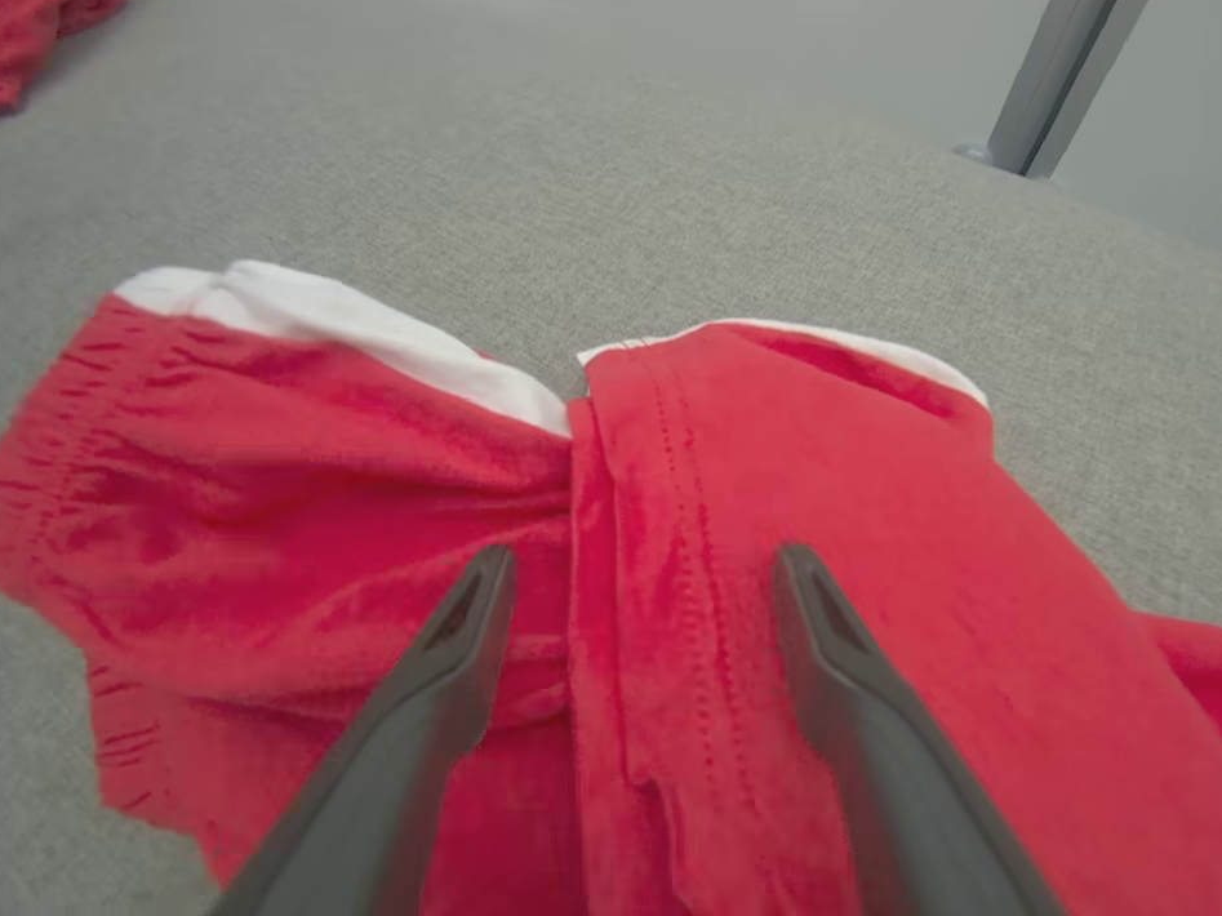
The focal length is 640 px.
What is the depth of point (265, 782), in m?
0.104
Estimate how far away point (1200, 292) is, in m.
0.228
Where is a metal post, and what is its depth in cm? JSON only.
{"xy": [1087, 23], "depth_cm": 44.6}
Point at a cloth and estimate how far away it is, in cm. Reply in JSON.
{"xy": [266, 459], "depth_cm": 10.2}
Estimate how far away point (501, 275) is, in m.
0.205
